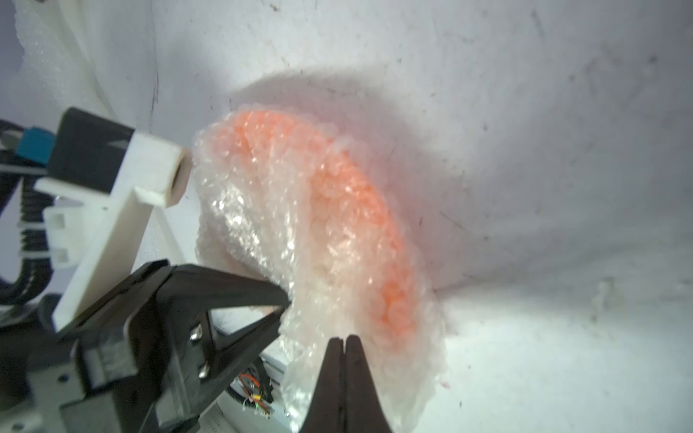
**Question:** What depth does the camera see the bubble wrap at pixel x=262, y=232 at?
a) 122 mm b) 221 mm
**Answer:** a)

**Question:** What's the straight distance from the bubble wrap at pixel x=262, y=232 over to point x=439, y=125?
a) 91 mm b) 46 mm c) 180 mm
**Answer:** a)

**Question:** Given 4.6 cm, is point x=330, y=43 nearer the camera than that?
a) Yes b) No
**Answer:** b)

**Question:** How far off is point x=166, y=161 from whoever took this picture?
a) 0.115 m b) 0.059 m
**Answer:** a)

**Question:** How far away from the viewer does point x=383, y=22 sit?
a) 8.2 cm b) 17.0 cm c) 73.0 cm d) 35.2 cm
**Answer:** a)

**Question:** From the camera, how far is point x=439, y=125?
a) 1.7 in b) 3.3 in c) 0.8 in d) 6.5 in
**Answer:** b)

